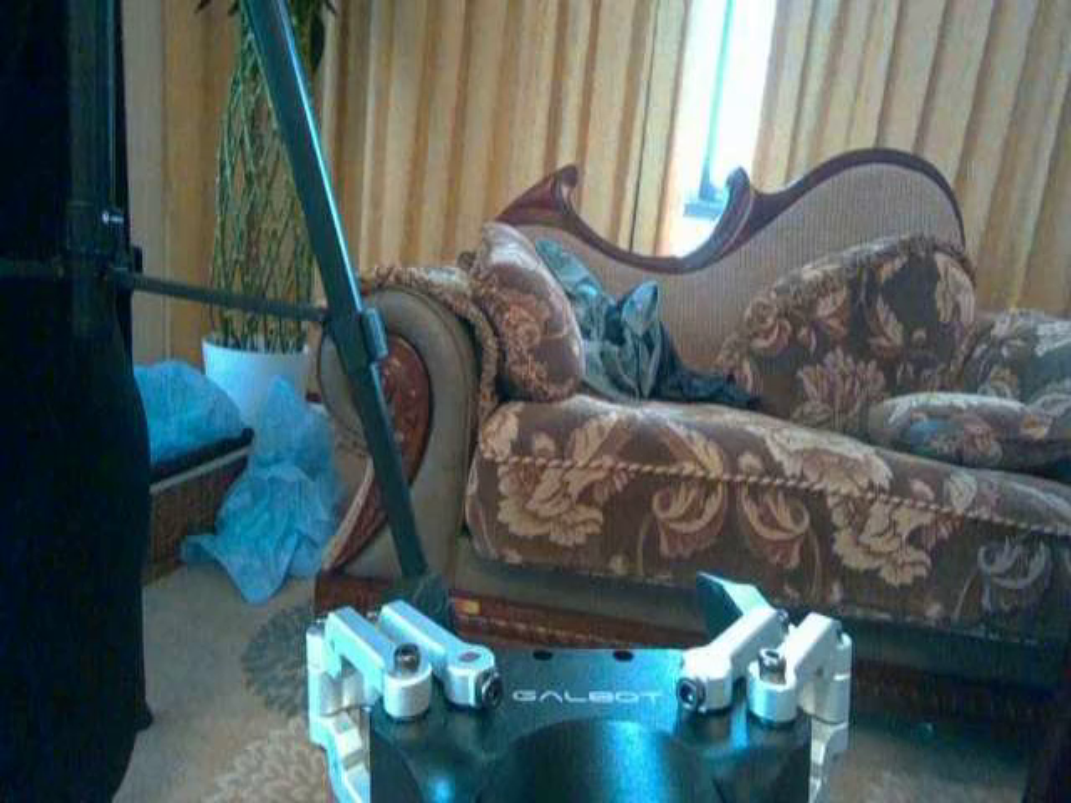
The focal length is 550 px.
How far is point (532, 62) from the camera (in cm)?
236.9
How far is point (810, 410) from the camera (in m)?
1.546
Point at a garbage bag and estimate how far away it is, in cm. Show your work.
Location: (191, 414)
Endpoints: (180, 361), (197, 447)
Apparent size = √((197 - 180)² + (447 - 361)²) = 88 px
Physical size ≈ 23.3 cm
Distance from the camera = focal length × physical size / apparent size = 550 × 23.3 / 88 = 145.6 cm
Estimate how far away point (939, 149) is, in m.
2.476
